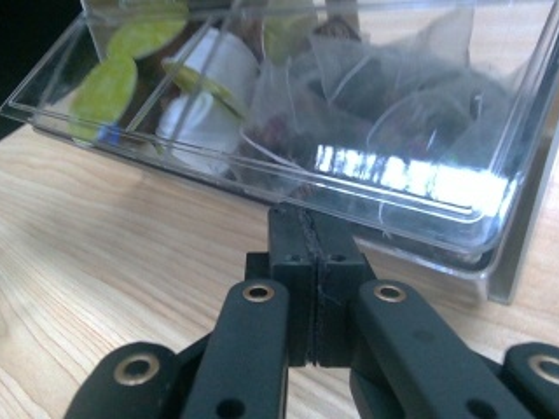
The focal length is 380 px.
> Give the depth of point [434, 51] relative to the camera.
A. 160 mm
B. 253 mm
A.
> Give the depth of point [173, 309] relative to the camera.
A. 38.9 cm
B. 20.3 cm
B.
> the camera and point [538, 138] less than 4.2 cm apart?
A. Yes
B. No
B.
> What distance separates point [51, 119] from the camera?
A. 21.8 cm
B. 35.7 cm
A.
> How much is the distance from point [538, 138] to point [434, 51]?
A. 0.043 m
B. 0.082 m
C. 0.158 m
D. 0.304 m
B.
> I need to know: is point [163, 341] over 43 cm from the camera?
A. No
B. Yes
A.
